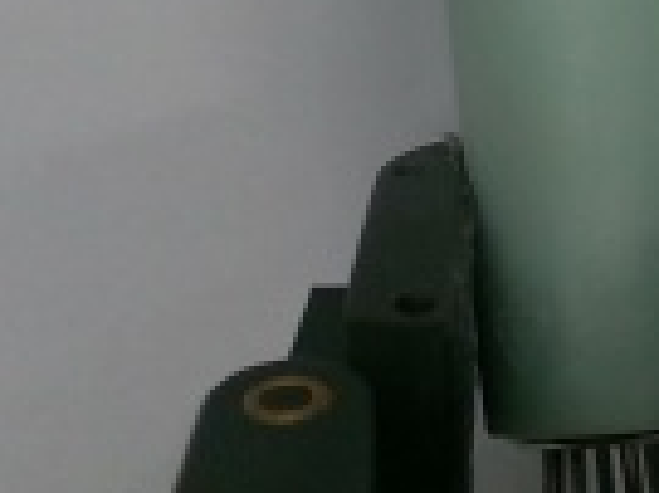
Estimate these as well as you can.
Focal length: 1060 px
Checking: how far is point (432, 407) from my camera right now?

3.0 inches

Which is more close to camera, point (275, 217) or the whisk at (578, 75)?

The whisk at (578, 75)

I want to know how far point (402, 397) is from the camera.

3.0 inches

